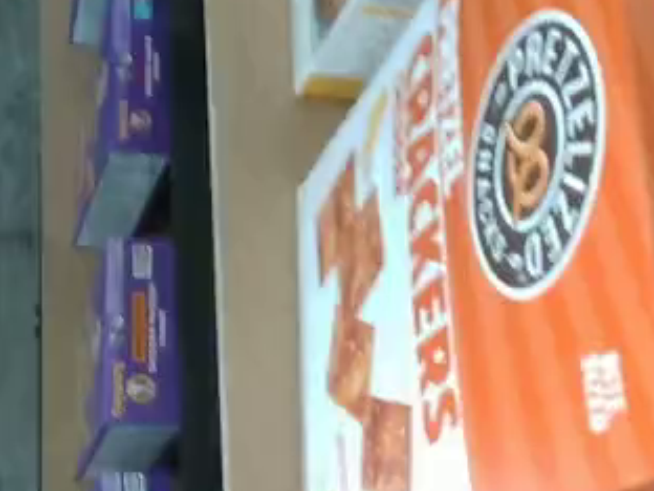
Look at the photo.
> Depth of the surface at x=17, y=397 from the viewer? Give it in mm.
1089 millimetres
> What's the depth to the surface at x=131, y=359? Give it in mm.
845 millimetres
> The surface at x=172, y=412 — depth? Give it in mm.
840 millimetres
> What's the z-distance of the surface at x=269, y=273 from the camera? Give it in mm.
418 millimetres
> Which is nearer in depth, the surface at x=420, y=380 or the surface at x=200, y=382?
the surface at x=420, y=380
